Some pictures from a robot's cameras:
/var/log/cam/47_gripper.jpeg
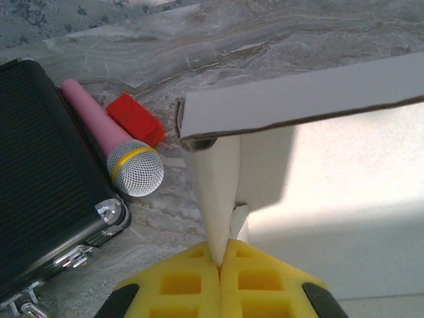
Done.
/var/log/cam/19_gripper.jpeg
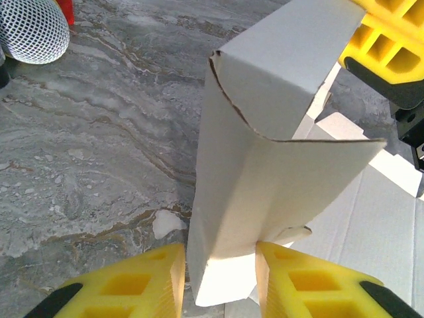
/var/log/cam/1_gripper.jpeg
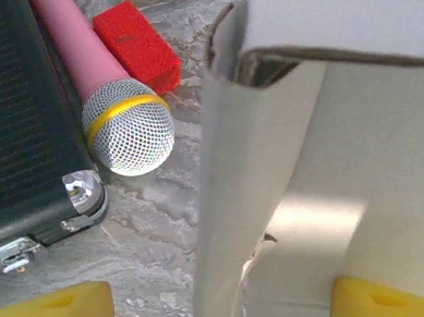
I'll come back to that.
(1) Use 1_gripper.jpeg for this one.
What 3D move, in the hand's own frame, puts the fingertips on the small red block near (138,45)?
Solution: The fingertips need to go 5.2 cm to the left, 1.1 cm up and 20.2 cm forward.
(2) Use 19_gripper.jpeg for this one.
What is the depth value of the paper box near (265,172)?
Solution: Its depth is about 5.8 cm.
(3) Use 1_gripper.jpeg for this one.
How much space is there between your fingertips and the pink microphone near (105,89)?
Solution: Looks like 17.1 cm.
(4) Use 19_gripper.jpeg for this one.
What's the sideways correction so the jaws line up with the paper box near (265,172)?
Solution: Something like 1.0 cm to the right.
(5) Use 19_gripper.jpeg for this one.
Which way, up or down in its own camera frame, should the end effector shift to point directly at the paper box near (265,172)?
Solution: Up, in the image.
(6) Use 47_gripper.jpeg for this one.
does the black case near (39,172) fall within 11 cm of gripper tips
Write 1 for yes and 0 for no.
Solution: 0
